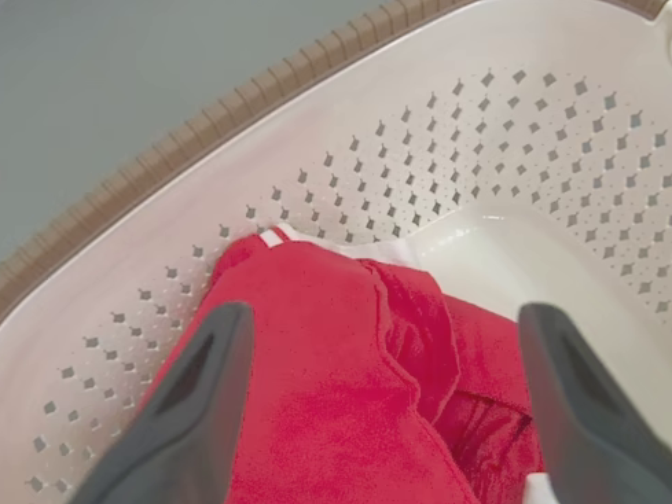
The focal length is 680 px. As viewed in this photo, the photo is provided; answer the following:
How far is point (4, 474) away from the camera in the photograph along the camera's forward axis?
0.750 ft

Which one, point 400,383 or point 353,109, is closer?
point 400,383

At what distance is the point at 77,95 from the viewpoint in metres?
0.432

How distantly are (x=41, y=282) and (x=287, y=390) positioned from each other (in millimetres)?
87

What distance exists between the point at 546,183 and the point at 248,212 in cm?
14.8

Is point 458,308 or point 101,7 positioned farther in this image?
point 101,7

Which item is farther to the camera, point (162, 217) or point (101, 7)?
point (101, 7)

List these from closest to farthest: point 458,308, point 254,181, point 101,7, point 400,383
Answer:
point 400,383, point 254,181, point 458,308, point 101,7

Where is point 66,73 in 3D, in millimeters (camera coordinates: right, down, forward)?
(-168, -112, 438)

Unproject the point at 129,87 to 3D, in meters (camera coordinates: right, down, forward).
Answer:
(-0.127, -0.102, 0.431)

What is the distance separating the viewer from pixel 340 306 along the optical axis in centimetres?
24.2

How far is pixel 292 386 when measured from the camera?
0.235 metres

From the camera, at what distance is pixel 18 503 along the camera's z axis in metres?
0.231

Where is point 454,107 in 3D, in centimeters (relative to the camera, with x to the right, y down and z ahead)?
(5.1, -6.2, 28.9)

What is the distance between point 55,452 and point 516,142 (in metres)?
0.229

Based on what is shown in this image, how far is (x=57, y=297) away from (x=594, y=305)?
24.4cm

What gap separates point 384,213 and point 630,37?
144 millimetres

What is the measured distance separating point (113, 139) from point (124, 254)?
0.195 m

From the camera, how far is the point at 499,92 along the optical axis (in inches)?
11.13

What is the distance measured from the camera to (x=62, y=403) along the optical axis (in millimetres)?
261

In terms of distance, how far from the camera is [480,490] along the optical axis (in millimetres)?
257

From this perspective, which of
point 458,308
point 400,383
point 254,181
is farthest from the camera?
point 458,308

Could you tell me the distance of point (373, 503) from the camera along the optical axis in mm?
222
